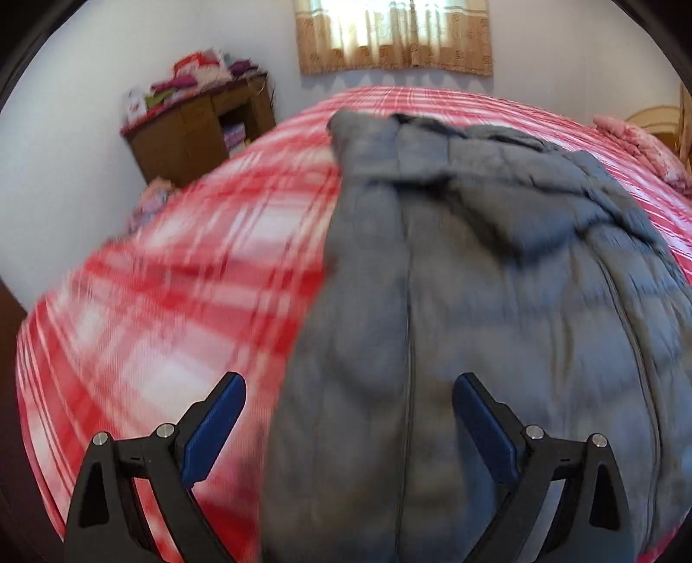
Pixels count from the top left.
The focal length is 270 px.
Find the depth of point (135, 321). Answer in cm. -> Approx. 17.3 centimeters.
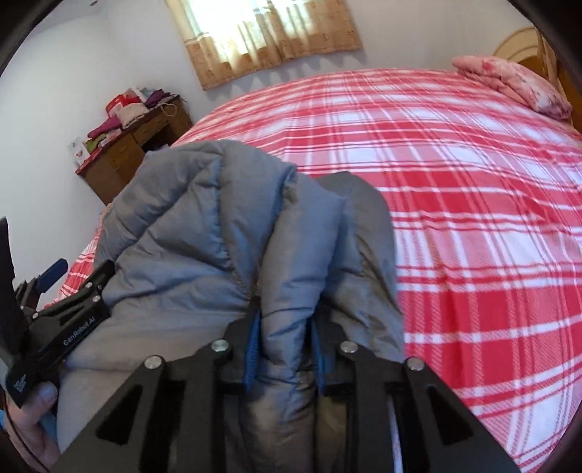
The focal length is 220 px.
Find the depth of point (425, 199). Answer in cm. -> Approx. 19.1 centimeters.
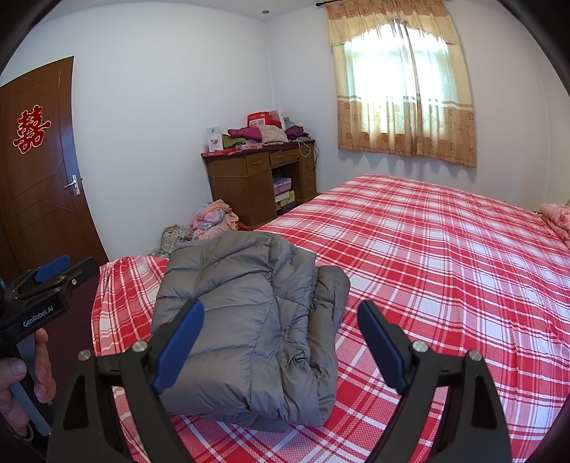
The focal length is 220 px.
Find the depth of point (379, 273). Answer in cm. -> Approx. 46.2 centimeters.
